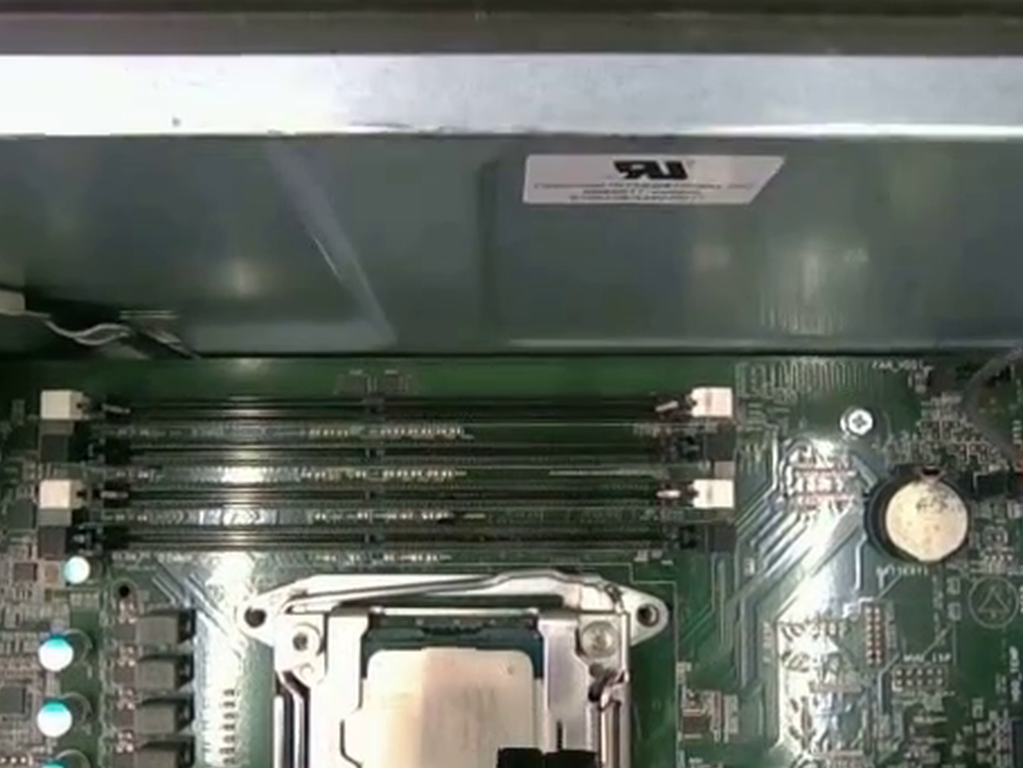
Prompt: In the picture, is moving to the motherboard at (830, 663) from the centre a move away from or towards the left edge?
Response: away from

Prompt: Pushed sideways the long way to the frame's border, which border does the coin cell battery at (922, 514) hit, right or left?
Response: left

Prompt: To slide the coin cell battery at (922, 514) away from the centre of the photo, which side of it should I push, left or right?
Response: left

